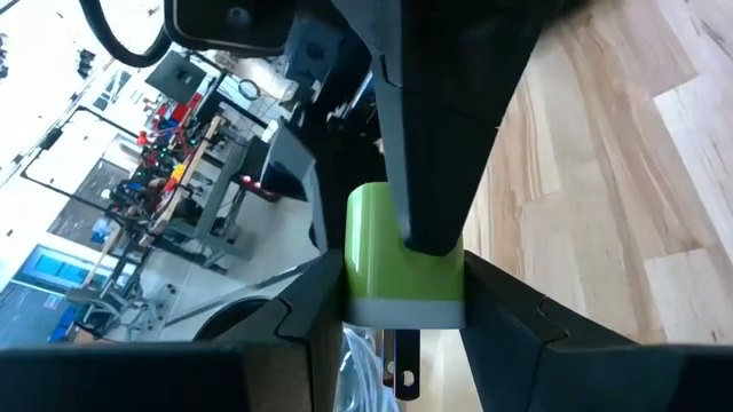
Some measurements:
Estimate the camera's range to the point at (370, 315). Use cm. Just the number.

8.8

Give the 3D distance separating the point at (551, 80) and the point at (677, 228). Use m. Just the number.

0.231

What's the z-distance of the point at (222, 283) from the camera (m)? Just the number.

3.748

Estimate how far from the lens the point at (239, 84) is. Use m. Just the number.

4.181

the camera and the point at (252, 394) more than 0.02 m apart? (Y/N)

Y

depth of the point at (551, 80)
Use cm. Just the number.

42.6

